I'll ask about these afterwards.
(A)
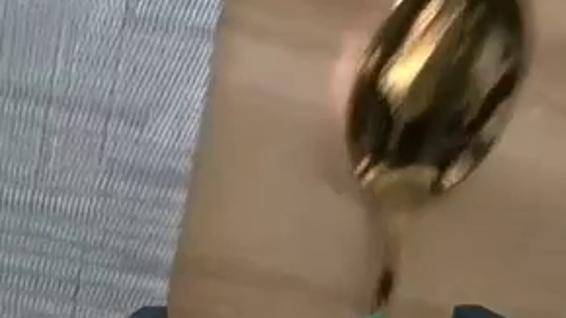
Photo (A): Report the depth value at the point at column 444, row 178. ~13.8cm.
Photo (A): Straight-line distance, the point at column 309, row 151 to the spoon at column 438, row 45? ~3.4cm.
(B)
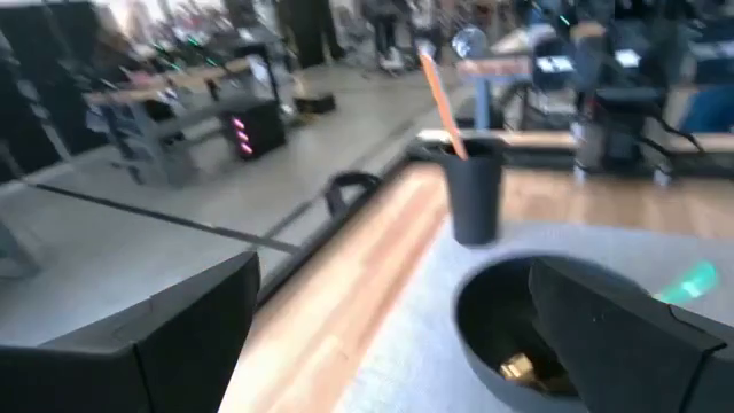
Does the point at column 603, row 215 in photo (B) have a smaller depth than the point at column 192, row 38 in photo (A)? No.
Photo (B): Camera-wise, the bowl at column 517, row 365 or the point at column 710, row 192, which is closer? The bowl at column 517, row 365.
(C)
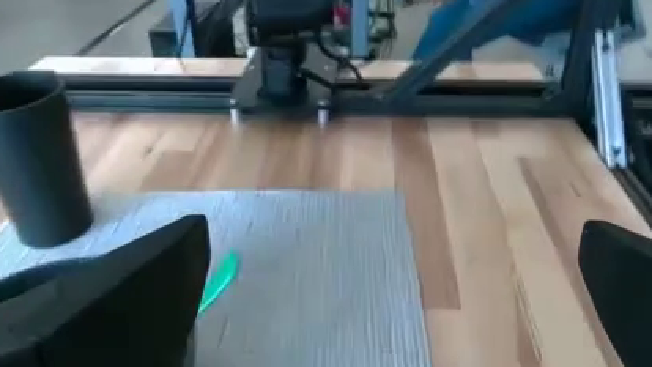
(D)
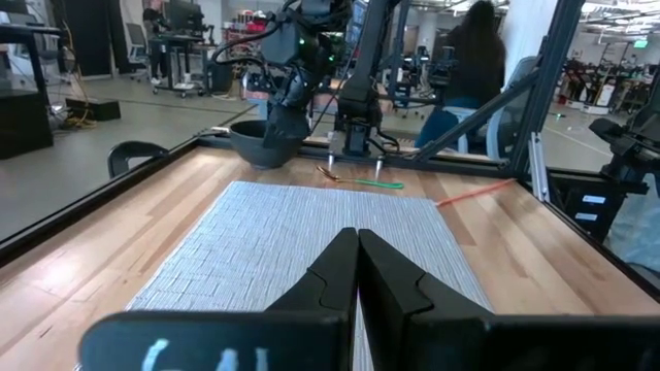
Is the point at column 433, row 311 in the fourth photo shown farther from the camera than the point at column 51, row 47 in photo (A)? No.
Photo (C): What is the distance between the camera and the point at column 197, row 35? ~167.9cm.
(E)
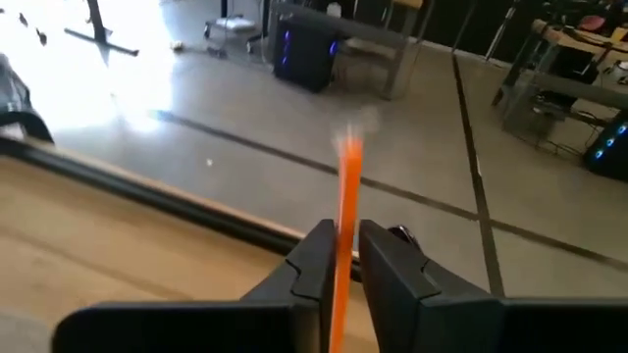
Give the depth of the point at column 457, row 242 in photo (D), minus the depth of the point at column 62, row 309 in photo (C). 41.1cm.
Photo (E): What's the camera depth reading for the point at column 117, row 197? ~40.9cm.
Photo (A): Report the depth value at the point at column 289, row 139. ~13.7cm.
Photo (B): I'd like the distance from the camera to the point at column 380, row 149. ~323.2cm.
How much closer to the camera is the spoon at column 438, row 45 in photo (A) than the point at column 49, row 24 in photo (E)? 257.6cm.
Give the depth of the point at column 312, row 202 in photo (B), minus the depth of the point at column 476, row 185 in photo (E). 47.0cm.
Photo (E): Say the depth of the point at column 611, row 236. ~193.0cm.
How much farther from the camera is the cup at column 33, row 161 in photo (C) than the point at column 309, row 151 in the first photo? 26.4cm.
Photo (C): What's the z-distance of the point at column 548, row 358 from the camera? ~33.9cm.
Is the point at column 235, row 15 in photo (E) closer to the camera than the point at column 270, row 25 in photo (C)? No.
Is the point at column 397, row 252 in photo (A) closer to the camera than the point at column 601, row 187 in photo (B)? Yes.
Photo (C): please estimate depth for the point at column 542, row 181 ~50.6cm.
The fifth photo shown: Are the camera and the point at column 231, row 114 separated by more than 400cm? No.
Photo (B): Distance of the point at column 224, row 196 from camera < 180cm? No.
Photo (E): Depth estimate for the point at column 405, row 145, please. ~232.4cm.
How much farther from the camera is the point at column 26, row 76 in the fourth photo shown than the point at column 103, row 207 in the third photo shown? 279.5cm.
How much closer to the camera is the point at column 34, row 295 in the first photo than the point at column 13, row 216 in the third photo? 30.0cm.
